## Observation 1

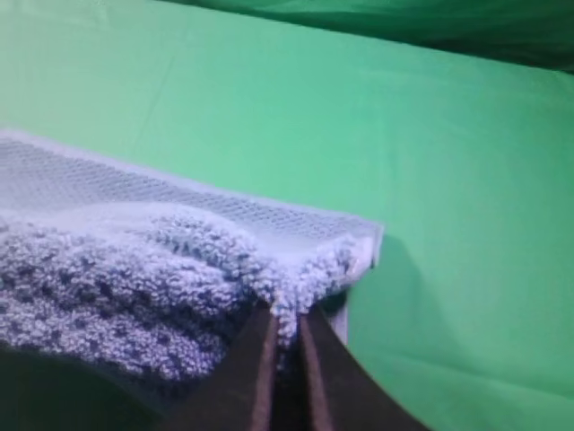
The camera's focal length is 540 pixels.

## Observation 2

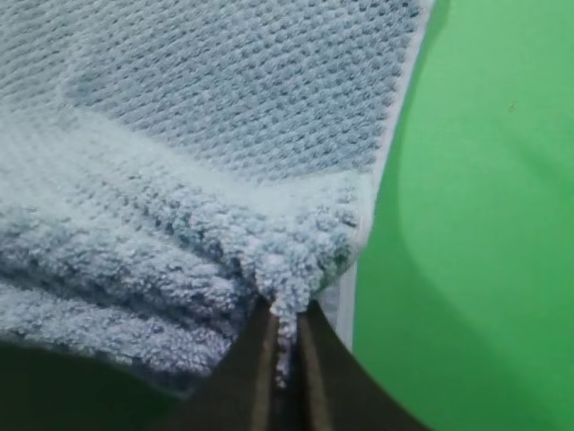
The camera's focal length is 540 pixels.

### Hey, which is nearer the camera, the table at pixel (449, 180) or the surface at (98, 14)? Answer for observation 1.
It looks like the table at pixel (449, 180) is nearer.

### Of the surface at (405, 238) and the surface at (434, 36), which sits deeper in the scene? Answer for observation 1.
The surface at (434, 36), by depth.

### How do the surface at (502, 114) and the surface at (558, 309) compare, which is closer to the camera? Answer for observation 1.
The surface at (558, 309) is closest.

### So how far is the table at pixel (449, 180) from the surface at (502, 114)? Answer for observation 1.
The distance is about 0.099 m.

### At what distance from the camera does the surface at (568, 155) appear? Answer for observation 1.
It's roughly 0.519 m from the lens.

